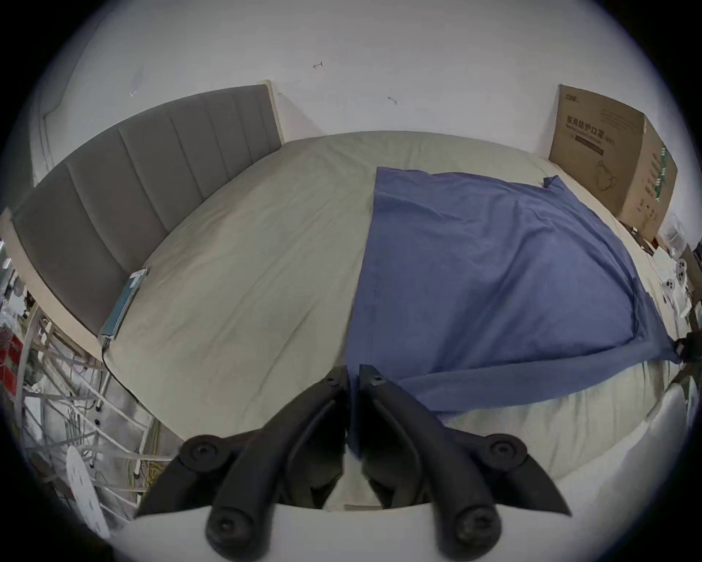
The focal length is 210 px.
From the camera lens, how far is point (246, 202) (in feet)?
1.347

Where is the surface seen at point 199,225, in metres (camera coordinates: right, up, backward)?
(-0.350, 0.131, -0.386)

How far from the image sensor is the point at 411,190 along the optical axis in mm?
342

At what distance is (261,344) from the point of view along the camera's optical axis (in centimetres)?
18.2

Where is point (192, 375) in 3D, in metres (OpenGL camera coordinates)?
(-0.166, -0.097, -0.161)

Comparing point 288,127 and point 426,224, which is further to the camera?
point 288,127

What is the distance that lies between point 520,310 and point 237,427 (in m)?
0.285

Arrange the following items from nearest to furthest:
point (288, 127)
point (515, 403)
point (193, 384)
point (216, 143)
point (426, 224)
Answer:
point (515, 403)
point (193, 384)
point (426, 224)
point (216, 143)
point (288, 127)

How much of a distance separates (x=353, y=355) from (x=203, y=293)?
0.218m

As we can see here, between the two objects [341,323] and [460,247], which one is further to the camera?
[460,247]

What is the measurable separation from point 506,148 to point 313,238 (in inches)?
41.33

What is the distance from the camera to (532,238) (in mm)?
226

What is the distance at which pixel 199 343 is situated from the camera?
7.36 inches

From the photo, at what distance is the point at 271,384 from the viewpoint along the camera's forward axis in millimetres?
155

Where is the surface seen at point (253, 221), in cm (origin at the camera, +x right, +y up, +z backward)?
(-17.8, 11.1, -34.3)

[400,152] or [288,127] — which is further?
[288,127]

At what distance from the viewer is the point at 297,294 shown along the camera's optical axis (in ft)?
0.717

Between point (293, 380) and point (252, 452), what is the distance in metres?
0.120

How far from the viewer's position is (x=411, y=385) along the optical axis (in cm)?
14.0

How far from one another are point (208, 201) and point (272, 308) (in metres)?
0.500

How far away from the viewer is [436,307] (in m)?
0.187

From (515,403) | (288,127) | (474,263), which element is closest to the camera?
(515,403)

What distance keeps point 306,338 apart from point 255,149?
0.867 metres
